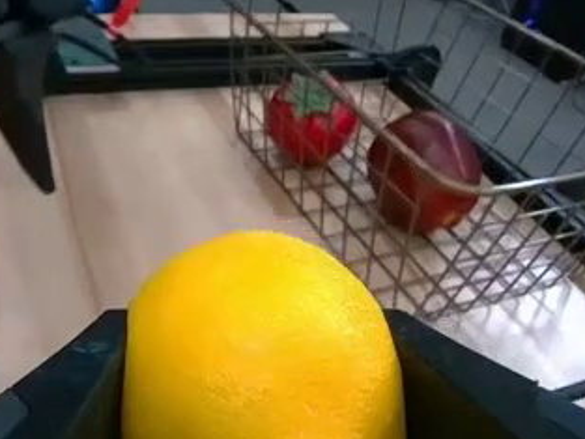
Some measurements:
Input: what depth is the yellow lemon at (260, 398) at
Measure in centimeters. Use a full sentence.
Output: The yellow lemon at (260, 398) has a depth from the camera of 7.9 cm.
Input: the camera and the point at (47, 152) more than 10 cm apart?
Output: yep
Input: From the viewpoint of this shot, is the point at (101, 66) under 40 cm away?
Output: nope
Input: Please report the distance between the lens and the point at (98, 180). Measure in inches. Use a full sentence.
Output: Relative to the camera, the point at (98, 180) sits at a depth of 17.3 in.
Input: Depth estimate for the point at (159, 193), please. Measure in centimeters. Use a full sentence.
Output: The range from the camera to the point at (159, 193) is 44.3 cm.
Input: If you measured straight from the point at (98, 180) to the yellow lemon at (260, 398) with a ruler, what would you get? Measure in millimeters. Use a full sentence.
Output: Between the point at (98, 180) and the yellow lemon at (260, 398), the distance is 391 mm.
